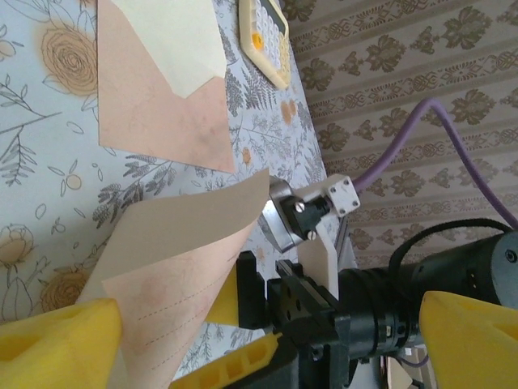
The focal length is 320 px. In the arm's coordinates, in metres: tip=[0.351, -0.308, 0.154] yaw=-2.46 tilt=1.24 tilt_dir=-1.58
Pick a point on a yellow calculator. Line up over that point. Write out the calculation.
Yellow calculator: pixel (267, 36)
Going straight down, the gripper lands at: (23, 313)
Offset right in the image ≈ 0.202 m
Offset up in the image ≈ 0.355 m
Image right, in the arm's axes = (cos(yaw), sin(yaw)) = (cos(-2.46), sin(-2.46)) = (-0.777, -0.630)
Image up, in the arm's axes = (-sin(yaw), cos(yaw)) = (0.630, -0.777)
Move = offset right × image right + offset up × image up = 0.202 × (-0.777, -0.630) + 0.355 × (0.630, -0.777) = (0.067, -0.403) m
New position = tip + move = (0.351, -0.308) + (0.067, -0.403) = (0.418, -0.711) m
Length of the move = √(0.067² + (-0.403)²) = 0.409 m
Lined up before the move (within 0.02 m)? 0.409 ≥ 0.02, so no
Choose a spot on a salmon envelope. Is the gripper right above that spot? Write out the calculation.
Salmon envelope: pixel (154, 106)
Going straight down, the gripper lands at: (23, 313)
Offset right in the image ≈ 0.056 m
Offset up in the image ≈ 0.158 m
Image right, in the arm's axes = (cos(yaw), sin(yaw)) = (cos(-2.46), sin(-2.46)) = (-0.777, -0.630)
Image up, in the arm's axes = (-sin(yaw), cos(yaw)) = (0.630, -0.777)
Move = offset right × image right + offset up × image up = 0.056 × (-0.777, -0.630) + 0.158 × (0.630, -0.777) = (0.056, -0.158) m
New position = tip + move = (0.351, -0.308) + (0.056, -0.158) = (0.407, -0.466) m
Length of the move = √(0.056² + (-0.158)²) = 0.168 m
Lined up (within 0.02 m)? 0.168 ≥ 0.02, so no
